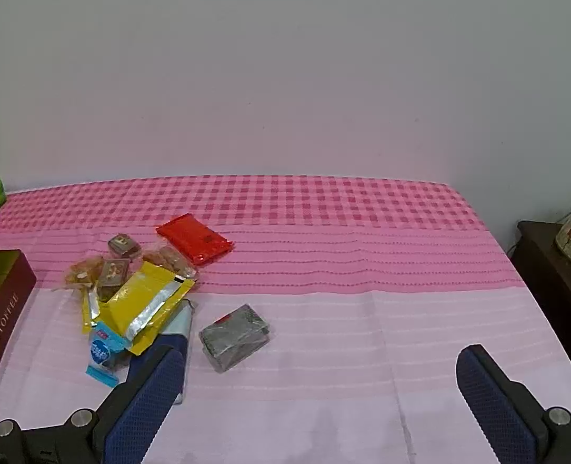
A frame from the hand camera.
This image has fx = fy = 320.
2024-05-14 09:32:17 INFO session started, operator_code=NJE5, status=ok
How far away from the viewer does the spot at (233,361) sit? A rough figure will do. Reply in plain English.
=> 28 cm.
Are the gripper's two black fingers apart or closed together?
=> The two fingers are wide apart.
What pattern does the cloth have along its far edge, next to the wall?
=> It has a small pink checked pattern.
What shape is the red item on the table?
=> Roughly rectangular
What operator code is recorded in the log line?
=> NJE5
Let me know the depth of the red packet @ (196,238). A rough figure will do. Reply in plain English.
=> I'd estimate 42 cm.
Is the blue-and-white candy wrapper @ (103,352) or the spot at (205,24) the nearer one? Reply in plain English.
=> The blue-and-white candy wrapper @ (103,352), by the look of it.
